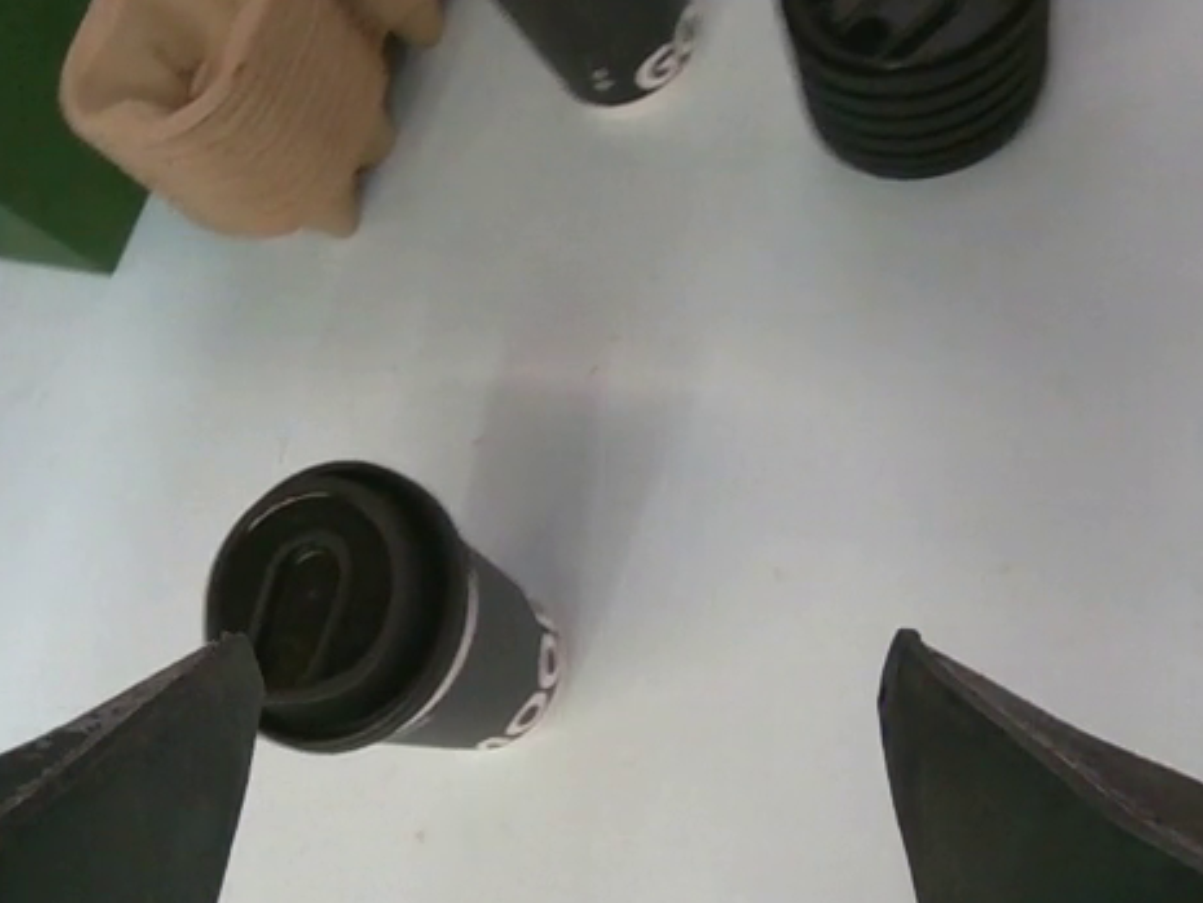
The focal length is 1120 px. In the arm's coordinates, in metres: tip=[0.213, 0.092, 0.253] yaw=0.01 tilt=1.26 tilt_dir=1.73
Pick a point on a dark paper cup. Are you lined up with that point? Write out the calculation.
Dark paper cup: at (394, 630)
Spot straight below the gripper: (881, 823)
Offset right in the picture ~ -0.109 m
Offset up in the picture ~ 0.047 m
Picture right, in the arm's axes = (cos(yaw), sin(yaw)) = (cos(0.01), sin(0.01)) = (1.000, 0.010)
Picture up, in the arm's axes = (-sin(yaw), cos(yaw)) = (-0.010, 1.000)
Move = offset right * picture right + offset up * picture up = -0.109 * (1.000, 0.010) + 0.047 * (-0.010, 1.000) = (-0.109, 0.046) m
New position = tip + move = (0.213, 0.092) + (-0.109, 0.046) = (0.104, 0.138) m
Length of the move = sqrt((-0.109)**2 + 0.046**2) = 0.118 m
Lined up (within 0.02 m)? 0.118 >= 0.02, so no
